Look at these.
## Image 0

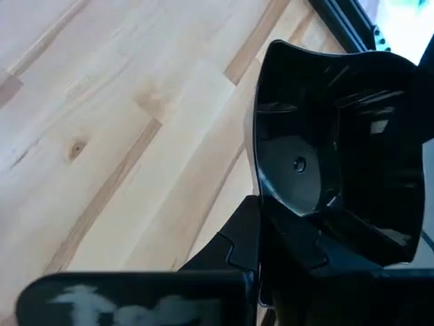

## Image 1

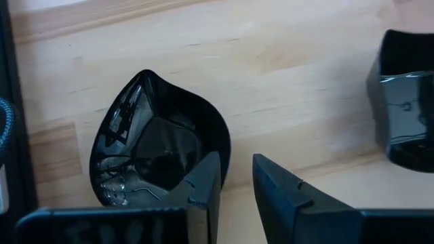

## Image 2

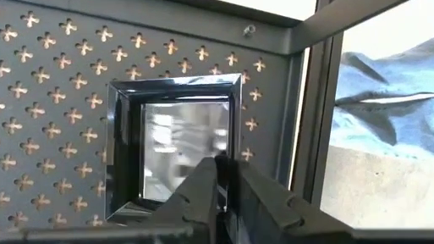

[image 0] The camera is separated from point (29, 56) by 25.2 cm.
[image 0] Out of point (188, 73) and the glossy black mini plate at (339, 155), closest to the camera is the glossy black mini plate at (339, 155).
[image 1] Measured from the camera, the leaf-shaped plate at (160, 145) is 14.8 cm away.
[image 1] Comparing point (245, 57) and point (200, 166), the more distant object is point (245, 57).
